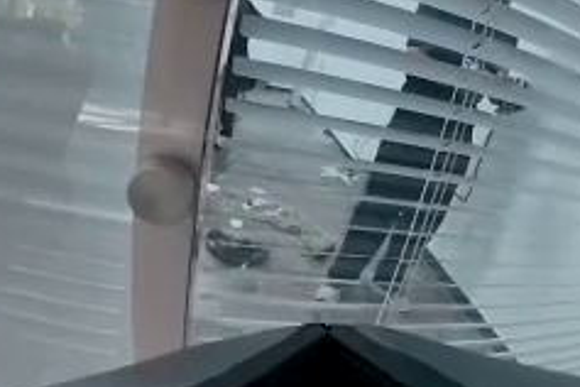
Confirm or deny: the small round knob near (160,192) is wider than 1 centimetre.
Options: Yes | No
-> Yes
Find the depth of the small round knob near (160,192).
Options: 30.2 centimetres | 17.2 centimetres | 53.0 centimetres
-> 17.2 centimetres
